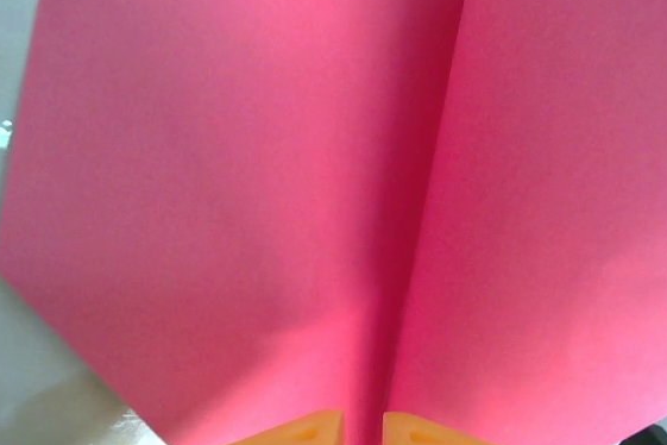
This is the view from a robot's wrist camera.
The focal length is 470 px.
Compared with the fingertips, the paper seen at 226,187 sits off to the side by 23 mm left.
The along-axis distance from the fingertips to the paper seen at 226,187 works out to 7 mm.
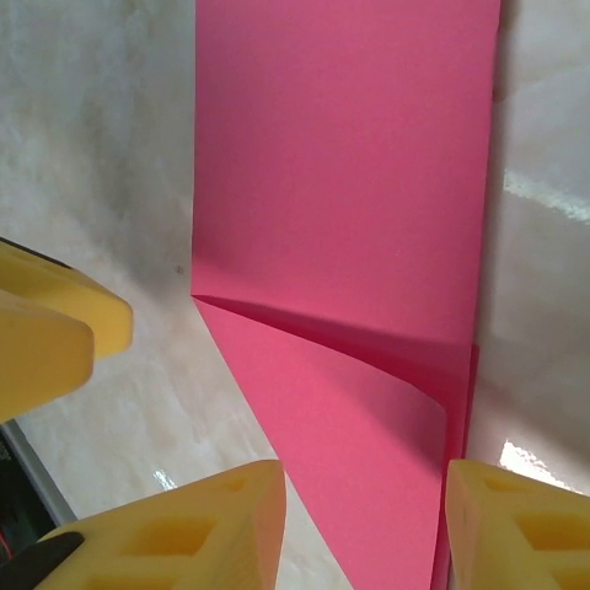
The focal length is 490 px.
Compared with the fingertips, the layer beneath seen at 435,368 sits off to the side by 17 mm right.
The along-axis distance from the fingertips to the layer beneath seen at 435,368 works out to 34 mm.
